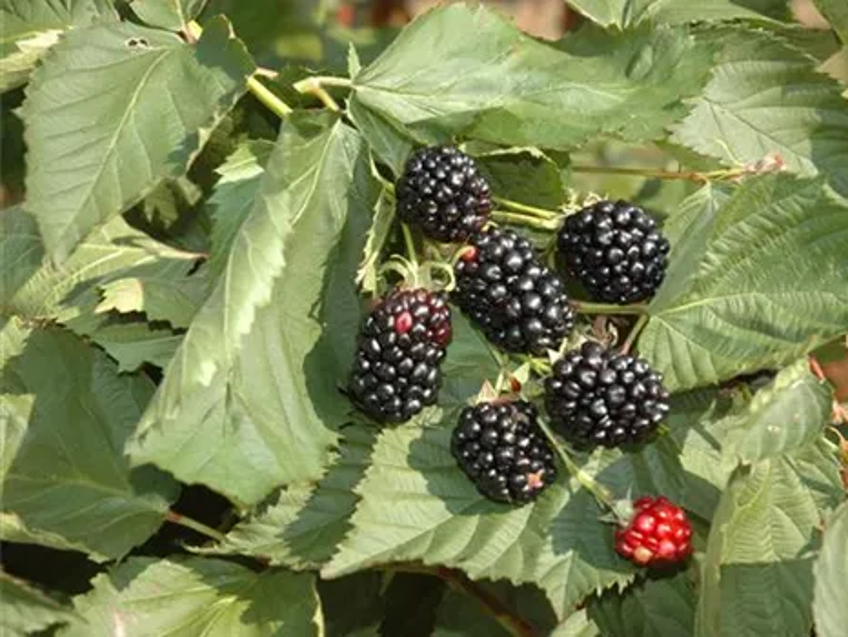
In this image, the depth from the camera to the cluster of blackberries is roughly 478 millimeters.
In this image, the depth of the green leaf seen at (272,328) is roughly 477 millimeters.
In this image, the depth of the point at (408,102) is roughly 494 millimeters.
